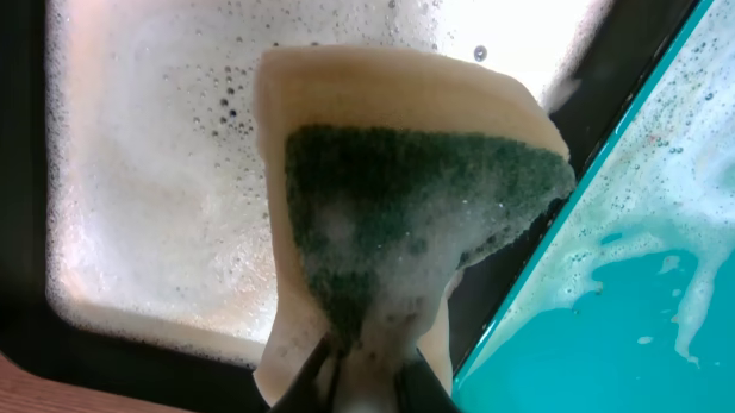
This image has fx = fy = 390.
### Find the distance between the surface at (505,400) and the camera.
roughly 0.222 meters

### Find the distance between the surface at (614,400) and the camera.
roughly 0.221 meters

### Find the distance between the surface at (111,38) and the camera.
roughly 0.136 meters

